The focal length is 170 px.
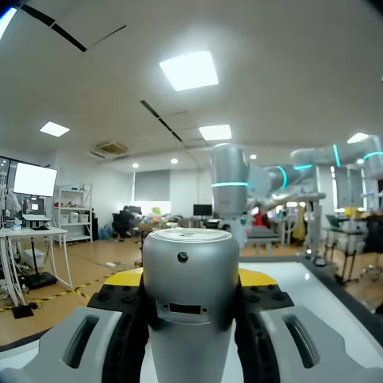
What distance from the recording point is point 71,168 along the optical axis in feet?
13.052

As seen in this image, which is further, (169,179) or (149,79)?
(169,179)

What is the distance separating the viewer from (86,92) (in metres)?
1.800

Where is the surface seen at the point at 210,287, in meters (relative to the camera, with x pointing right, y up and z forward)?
(0.008, -0.043, 0.067)

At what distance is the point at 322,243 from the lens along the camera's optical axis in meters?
2.853

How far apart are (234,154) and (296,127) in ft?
10.878

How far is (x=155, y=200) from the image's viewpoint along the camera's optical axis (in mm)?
5387

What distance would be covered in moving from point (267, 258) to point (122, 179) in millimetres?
5627

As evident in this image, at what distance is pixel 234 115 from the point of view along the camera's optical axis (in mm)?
2746

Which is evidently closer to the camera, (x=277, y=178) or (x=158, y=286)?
(x=158, y=286)

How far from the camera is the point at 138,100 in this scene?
2.258 meters

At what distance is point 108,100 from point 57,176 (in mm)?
2972

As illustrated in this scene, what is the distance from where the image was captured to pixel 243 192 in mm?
443

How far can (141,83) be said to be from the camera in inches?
73.60

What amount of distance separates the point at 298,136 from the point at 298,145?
45.5cm

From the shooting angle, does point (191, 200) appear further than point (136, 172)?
No

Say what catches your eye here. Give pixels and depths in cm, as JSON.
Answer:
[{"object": "probe", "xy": [190, 296], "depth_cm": 6.5}]

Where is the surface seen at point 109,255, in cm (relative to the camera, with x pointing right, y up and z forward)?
(-175.9, -134.5, 314.3)
